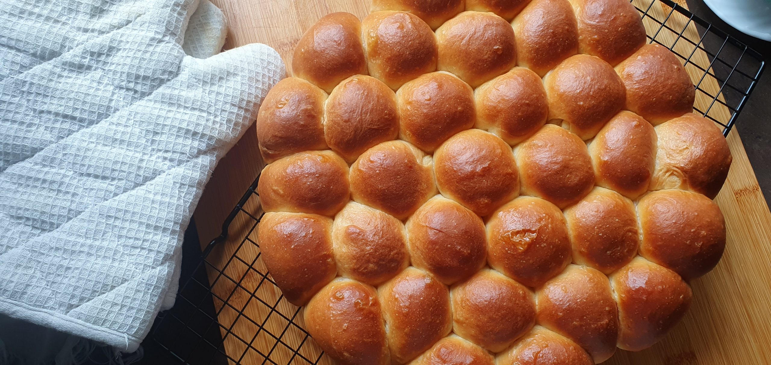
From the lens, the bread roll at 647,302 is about 11.9 inches away.
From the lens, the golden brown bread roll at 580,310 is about 11.7 inches away.
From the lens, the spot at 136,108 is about 13.1 inches away.
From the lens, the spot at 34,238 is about 12.4 inches away.
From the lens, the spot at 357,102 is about 12.0 inches away.
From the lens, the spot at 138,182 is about 12.9 inches away.
